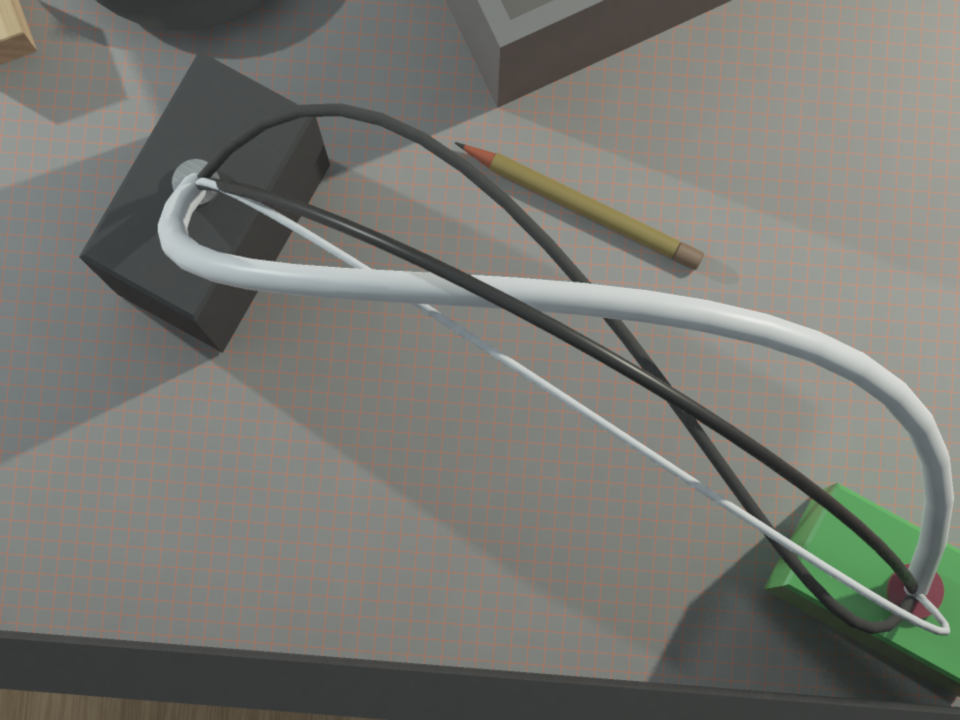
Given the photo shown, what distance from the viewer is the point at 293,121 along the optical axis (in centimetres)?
104.3

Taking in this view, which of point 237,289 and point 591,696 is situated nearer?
point 591,696

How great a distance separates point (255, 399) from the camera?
114.5cm

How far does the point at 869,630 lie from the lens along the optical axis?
101.3 centimetres

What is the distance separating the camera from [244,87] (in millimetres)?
1045

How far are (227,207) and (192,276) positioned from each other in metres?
0.036

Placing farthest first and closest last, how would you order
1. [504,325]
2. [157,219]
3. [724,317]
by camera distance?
[504,325]
[157,219]
[724,317]

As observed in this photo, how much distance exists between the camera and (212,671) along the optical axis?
2.915ft

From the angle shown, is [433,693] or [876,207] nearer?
[433,693]

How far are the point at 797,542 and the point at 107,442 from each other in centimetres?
35.2

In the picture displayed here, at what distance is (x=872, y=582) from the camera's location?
3.482 feet

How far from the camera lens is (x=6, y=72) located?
1166 mm

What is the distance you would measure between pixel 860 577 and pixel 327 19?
399mm

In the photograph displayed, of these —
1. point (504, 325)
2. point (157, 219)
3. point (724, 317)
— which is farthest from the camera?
point (504, 325)

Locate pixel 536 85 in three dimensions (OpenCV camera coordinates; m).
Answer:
(0.029, -0.142, 1.155)

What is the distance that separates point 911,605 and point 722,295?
0.644ft

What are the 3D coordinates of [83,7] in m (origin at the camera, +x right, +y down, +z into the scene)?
(-0.208, -0.185, 1.170)

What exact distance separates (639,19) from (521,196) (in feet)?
0.365

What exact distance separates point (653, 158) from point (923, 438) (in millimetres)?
270

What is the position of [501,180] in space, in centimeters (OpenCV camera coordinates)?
(1.1, -9.3, 116.0)

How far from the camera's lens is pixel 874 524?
3.493 feet

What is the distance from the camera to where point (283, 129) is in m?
1.042
